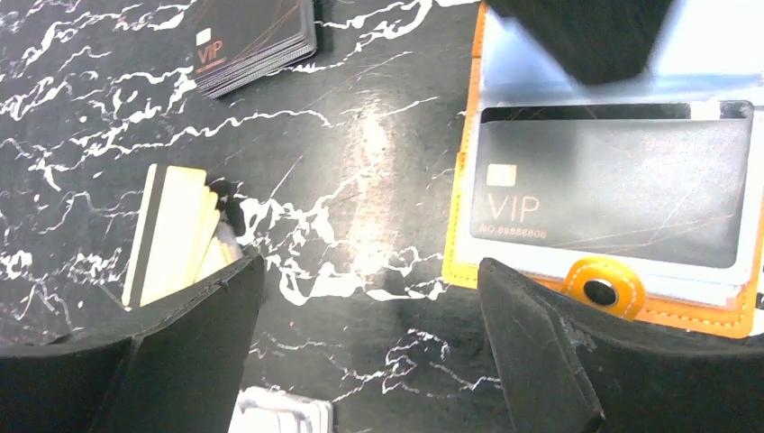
1. Gripper needs to line up with the black card @ (608,179). Right or left?
right
2. So, is the card holder @ (720,248) currently right of my fingers? (Y/N)
Y
3. Up or down in the image: which way must the card holder @ (720,248) move to reach the black card @ (608,179)?
up
